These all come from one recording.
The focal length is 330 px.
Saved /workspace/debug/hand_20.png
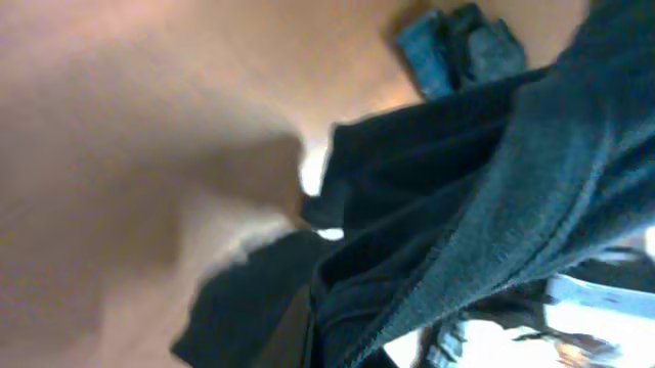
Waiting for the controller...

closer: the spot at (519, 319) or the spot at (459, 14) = the spot at (519, 319)
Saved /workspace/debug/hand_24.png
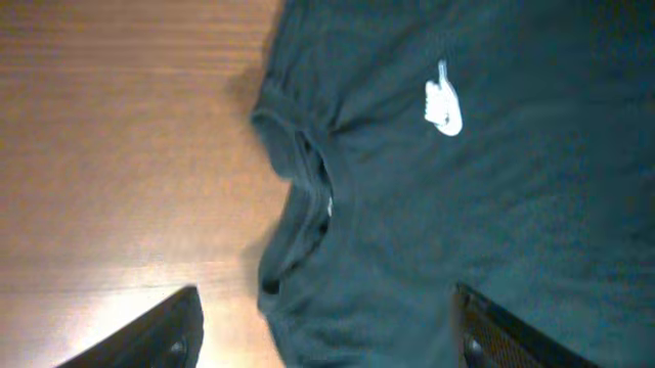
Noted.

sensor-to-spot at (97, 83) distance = 23.5 centimetres
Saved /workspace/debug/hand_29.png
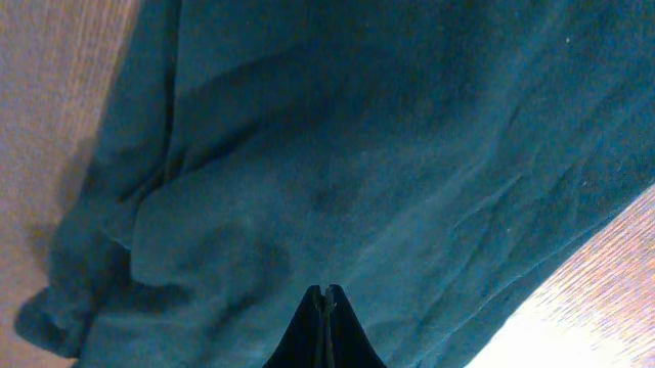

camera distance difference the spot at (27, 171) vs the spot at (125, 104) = 2.9 centimetres
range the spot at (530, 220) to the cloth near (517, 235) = 0.8 centimetres
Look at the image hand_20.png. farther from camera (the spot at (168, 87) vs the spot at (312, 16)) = the spot at (312, 16)
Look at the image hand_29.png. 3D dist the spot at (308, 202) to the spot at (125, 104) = 8.5 centimetres
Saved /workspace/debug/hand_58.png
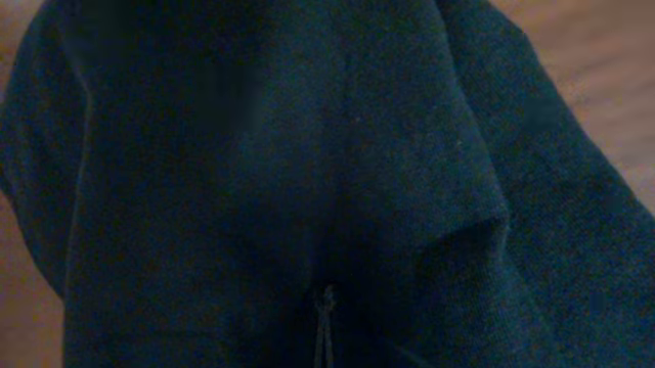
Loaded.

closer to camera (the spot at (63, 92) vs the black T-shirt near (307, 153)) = the black T-shirt near (307, 153)
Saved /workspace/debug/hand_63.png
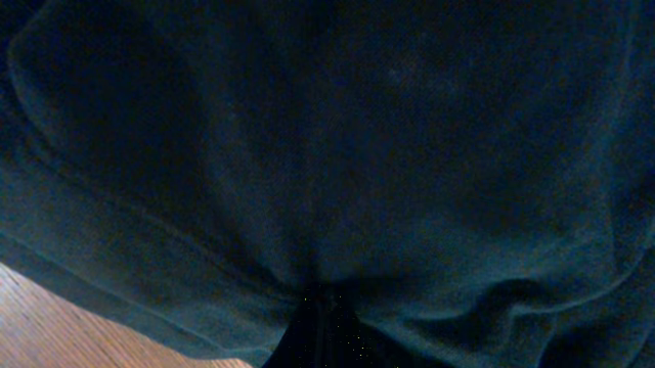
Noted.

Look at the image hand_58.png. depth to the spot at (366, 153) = 9.6 centimetres
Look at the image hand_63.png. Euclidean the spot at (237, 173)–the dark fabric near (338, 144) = 2.9 centimetres
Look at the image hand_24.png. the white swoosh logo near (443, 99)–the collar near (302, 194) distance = 12.8 centimetres
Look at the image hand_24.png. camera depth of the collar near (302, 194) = 25.5 centimetres
